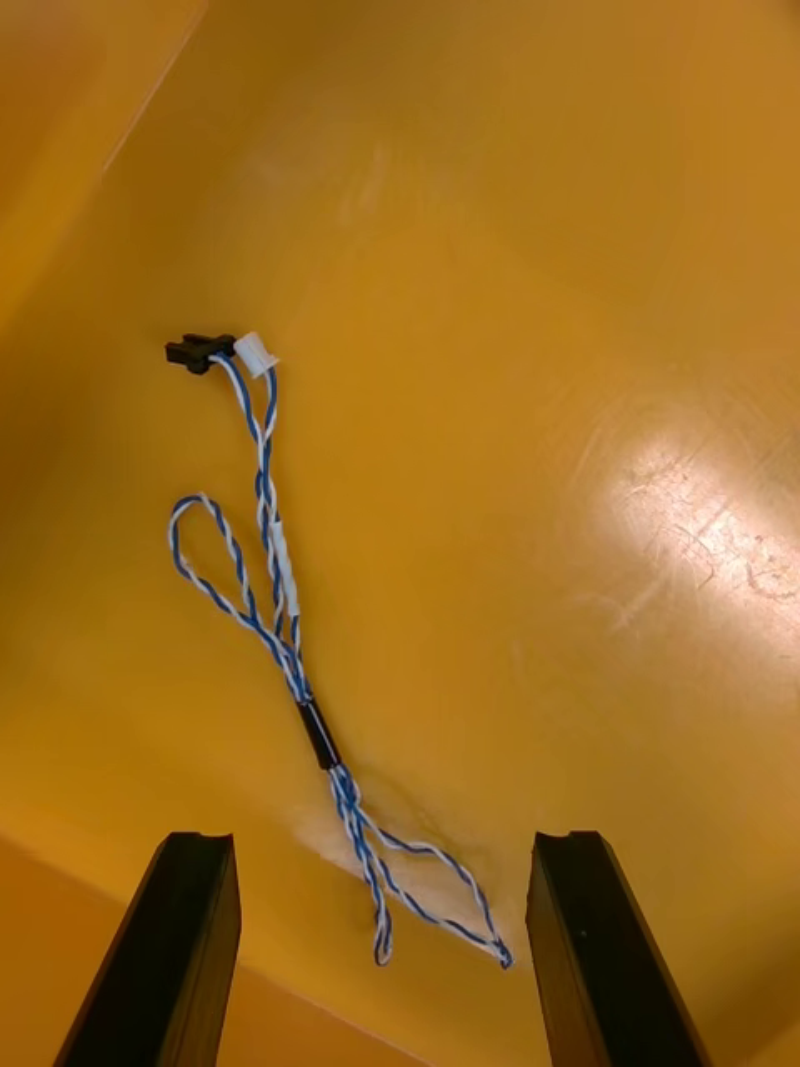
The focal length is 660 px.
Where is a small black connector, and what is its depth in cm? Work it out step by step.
Position in the image: (195, 354)
Opposite edges: (167, 354), (234, 354)
Size in the image = 234 - 167 = 67 px
True size ≈ 1.3 cm
Depth = focal length * true size / size in the image = 660 * 1.3 / 67 = 12.8 cm
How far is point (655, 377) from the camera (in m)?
0.149
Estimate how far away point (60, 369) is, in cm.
14.0
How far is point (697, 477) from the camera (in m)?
0.155
